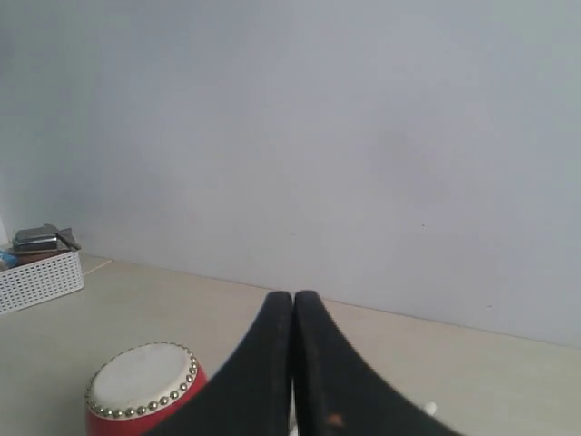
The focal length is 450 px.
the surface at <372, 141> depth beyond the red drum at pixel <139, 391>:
6.8 inches.
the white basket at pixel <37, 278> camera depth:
35.7 inches.
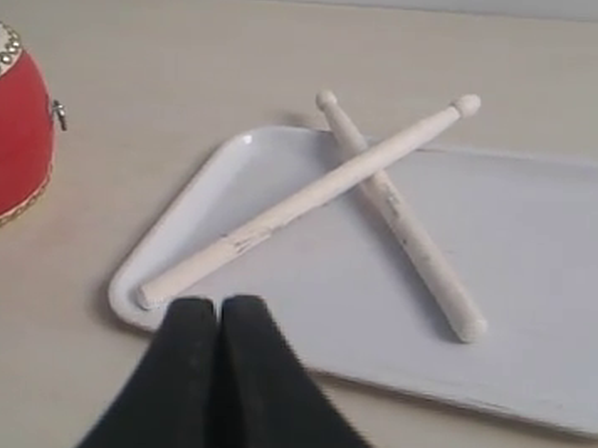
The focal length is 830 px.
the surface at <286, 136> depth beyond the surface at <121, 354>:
5.7 inches.
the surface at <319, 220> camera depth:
18.7 inches.
